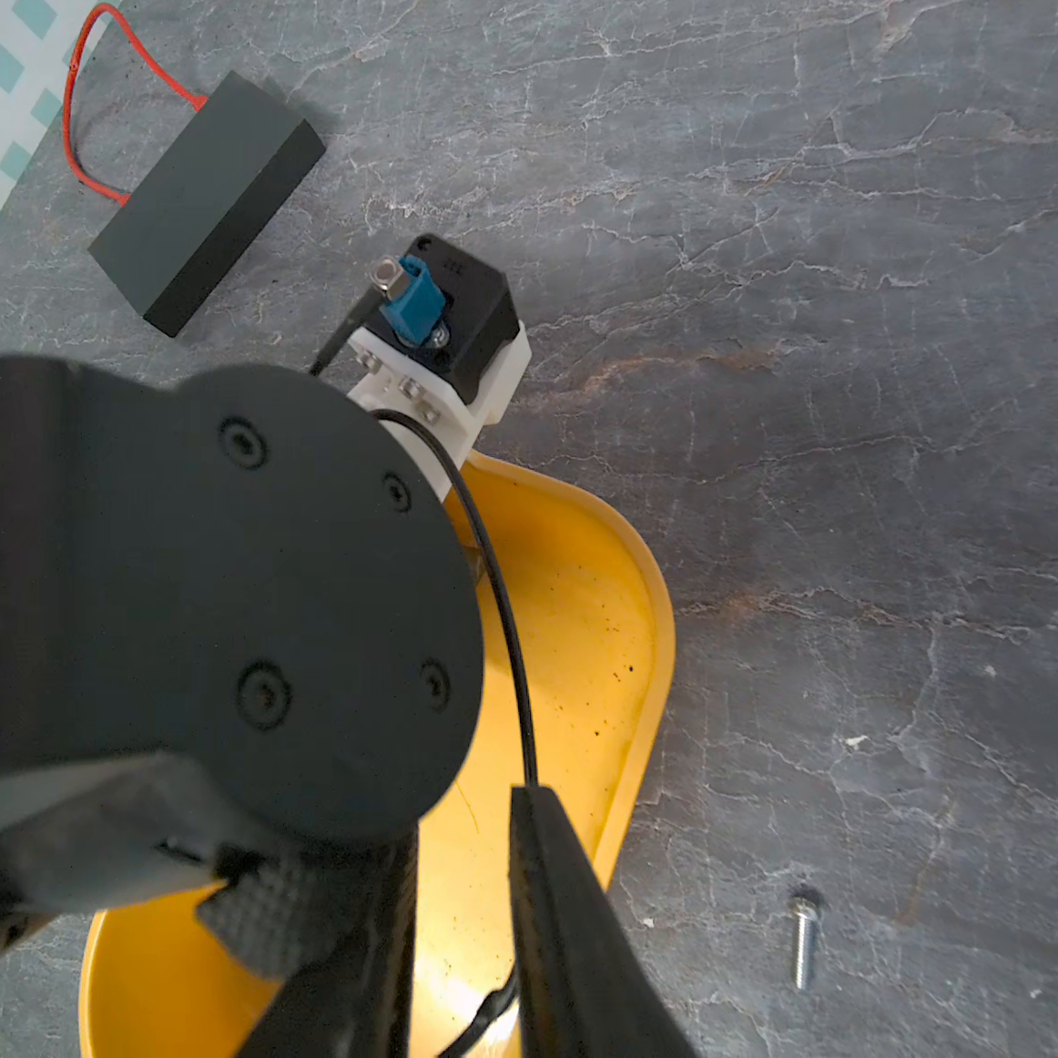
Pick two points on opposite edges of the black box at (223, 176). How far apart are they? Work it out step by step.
True size: about 15.8 cm
Edges: (125, 298), (283, 104)
Apparent size = sqrt((283 - 125)^2 + (298 - 104)^2) = 250 px
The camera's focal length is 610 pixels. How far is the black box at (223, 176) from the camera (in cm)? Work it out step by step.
Depth = focal length * true size / apparent size = 610 * 15.8 / 250 = 38.6 cm
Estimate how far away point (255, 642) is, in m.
0.07
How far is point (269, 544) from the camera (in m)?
0.08
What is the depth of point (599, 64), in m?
0.35
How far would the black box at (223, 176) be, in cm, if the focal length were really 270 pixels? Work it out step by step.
Depth = focal length * true size / apparent size = 270 * 15.8 / 250 = 17.1 cm
